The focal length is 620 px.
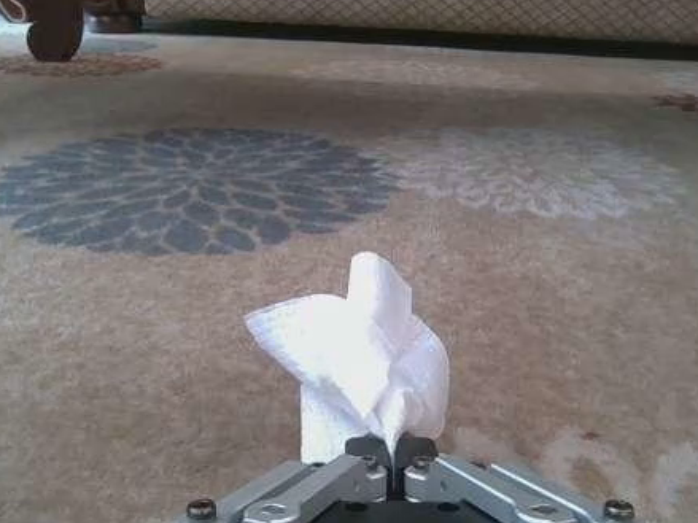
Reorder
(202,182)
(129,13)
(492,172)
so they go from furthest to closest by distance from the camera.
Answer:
(129,13) → (492,172) → (202,182)

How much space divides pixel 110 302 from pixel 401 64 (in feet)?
3.509

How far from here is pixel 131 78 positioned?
1068 mm

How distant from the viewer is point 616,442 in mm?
274

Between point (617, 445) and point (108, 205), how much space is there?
42.9 centimetres

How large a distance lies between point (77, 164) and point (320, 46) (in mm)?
984

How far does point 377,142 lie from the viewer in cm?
73.8

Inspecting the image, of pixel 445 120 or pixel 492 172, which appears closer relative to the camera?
pixel 492 172

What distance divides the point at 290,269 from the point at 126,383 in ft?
0.490

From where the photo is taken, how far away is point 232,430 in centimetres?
27.6

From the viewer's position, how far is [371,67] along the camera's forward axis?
4.137 ft

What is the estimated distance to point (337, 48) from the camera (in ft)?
4.948

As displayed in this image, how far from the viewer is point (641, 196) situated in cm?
58.7

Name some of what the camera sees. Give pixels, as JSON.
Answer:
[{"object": "crumpled white paper wad", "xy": [356, 358]}]

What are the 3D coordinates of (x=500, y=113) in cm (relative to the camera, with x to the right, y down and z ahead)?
(21.5, -21.0, 89.9)

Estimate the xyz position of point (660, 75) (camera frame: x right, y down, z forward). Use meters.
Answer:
(0.656, -0.391, 1.323)

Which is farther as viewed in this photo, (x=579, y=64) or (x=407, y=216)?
(x=579, y=64)

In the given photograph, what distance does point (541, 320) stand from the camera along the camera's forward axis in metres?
0.372
